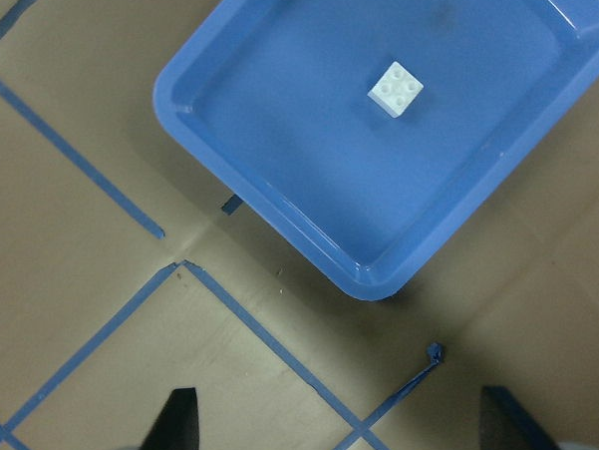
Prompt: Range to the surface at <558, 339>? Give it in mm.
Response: Somewhere near 445mm.

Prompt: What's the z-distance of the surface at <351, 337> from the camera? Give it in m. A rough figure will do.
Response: Around 0.44m.

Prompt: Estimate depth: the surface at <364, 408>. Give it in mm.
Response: It's 446mm away.

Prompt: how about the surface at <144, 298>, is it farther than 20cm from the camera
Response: yes

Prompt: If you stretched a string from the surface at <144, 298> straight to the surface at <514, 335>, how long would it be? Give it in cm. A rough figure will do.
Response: Close to 35cm.

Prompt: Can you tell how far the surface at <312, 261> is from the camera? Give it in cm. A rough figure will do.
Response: Estimated at 39cm.

